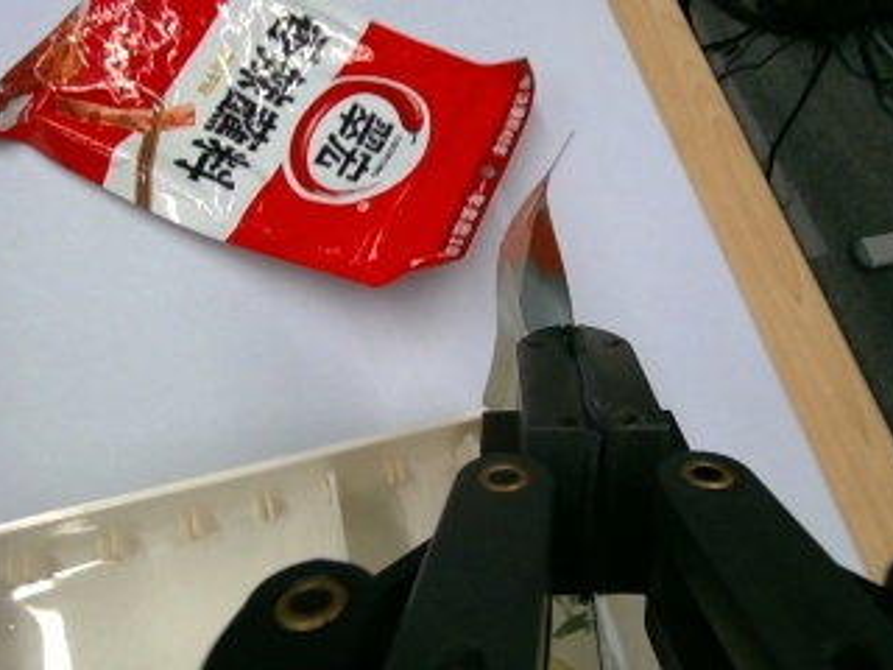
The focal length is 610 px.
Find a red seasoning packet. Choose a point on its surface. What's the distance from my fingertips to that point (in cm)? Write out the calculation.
Where the fingertips would meet: pixel (566, 381), depth ~ 11.2 cm
Red seasoning packet: pixel (263, 132), depth ~ 29.0 cm
Forward = object depth - fingertip depth = 29.0 - 11.2 = 17.8 cm
Right of the fingertips ~ -13.1 cm
Down from the fingertips ~ -10.7 cm
Total distance = sqrt(forward**2 + right**2 + down**2) = sqrt(17.8**2 + (-13.1)**2 + (-10.7)**2) = 24.6 cm
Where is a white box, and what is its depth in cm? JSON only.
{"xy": [207, 545], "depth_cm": 22.5}
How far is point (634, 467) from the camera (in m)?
0.080
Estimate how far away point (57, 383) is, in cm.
23.5
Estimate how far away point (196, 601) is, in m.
0.219
